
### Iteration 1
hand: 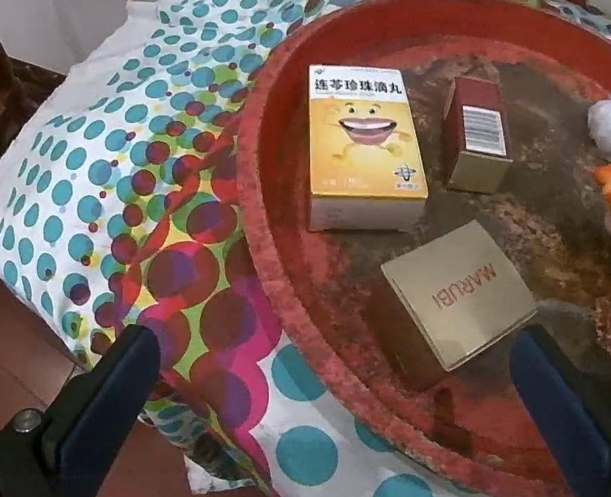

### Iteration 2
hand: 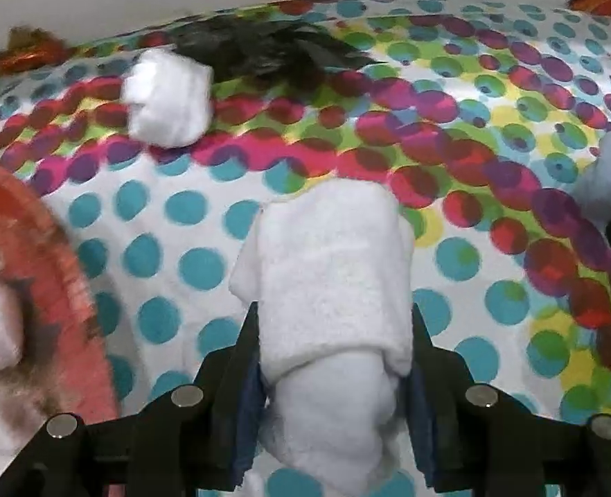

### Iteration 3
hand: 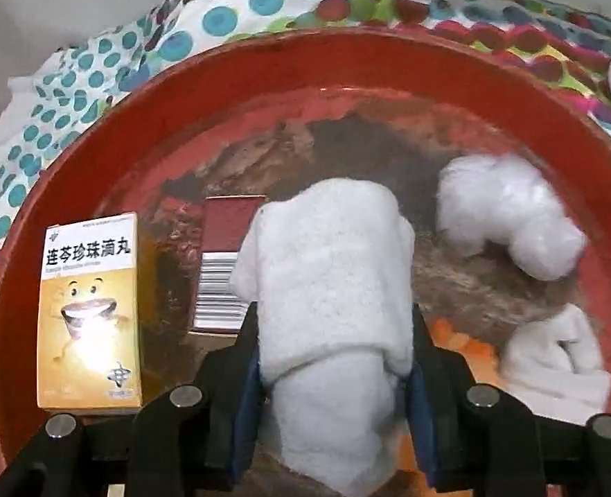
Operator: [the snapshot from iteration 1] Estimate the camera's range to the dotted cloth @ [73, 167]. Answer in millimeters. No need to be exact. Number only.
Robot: 349
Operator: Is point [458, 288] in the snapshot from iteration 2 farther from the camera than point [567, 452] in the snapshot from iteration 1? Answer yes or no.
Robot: Yes
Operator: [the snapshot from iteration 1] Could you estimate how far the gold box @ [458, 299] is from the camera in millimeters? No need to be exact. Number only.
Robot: 137
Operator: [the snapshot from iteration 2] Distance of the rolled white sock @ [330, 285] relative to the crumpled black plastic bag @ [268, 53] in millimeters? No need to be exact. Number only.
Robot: 180
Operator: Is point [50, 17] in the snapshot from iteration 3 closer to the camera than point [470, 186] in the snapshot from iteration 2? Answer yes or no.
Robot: No
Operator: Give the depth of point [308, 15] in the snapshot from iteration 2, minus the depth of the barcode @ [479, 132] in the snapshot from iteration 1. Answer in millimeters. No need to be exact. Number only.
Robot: 107
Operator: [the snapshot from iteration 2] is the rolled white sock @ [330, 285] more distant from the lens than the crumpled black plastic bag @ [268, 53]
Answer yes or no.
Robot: No
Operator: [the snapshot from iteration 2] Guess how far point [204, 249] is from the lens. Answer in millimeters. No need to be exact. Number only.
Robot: 216
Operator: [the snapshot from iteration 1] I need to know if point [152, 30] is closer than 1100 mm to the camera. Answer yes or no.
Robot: Yes
